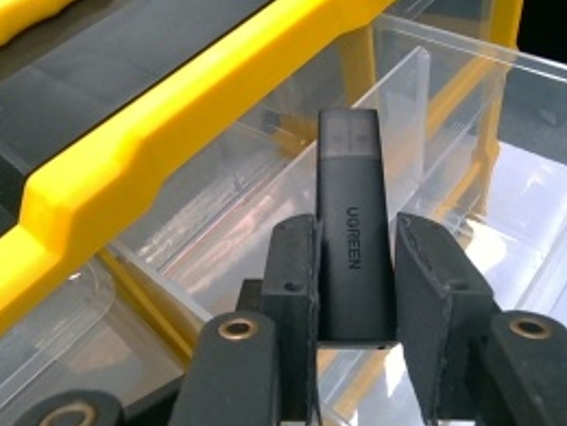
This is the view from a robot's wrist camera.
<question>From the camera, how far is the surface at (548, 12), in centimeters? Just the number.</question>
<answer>109.1</answer>
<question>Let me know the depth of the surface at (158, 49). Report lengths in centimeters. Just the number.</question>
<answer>13.9</answer>
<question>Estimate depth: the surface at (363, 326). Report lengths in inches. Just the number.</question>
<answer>3.4</answer>
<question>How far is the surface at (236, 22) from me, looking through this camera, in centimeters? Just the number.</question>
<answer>14.0</answer>
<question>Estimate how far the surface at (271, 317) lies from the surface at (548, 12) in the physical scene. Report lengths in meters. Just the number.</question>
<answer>1.291</answer>
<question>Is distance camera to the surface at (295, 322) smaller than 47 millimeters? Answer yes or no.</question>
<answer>no</answer>
